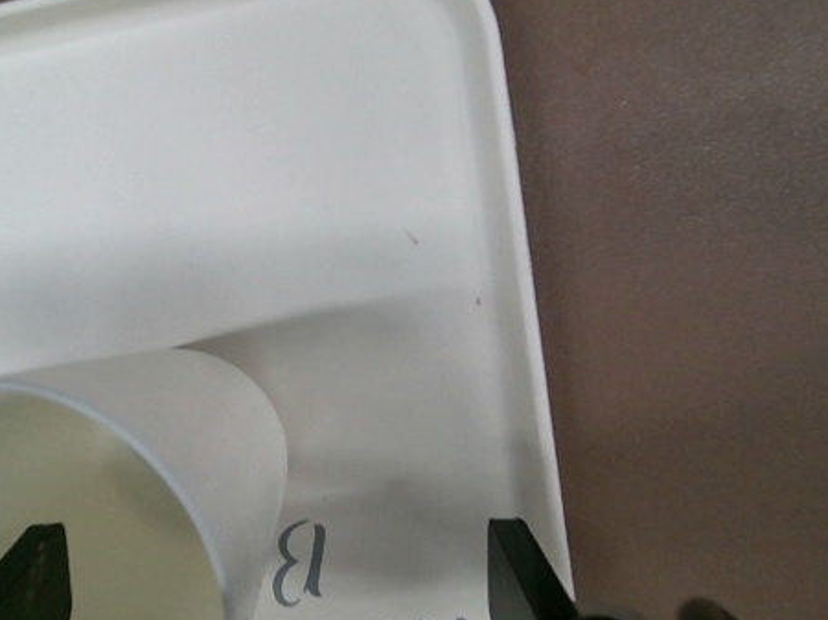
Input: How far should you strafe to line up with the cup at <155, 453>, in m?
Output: left by 0.017 metres
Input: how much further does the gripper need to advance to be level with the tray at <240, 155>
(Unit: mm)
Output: 34 millimetres
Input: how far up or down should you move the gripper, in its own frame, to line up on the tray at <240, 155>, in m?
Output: up by 0.087 metres
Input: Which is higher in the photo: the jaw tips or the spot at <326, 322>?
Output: the spot at <326, 322>
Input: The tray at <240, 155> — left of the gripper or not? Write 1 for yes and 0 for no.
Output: 1
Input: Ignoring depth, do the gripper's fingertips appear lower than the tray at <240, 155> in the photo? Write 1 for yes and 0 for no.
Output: 1
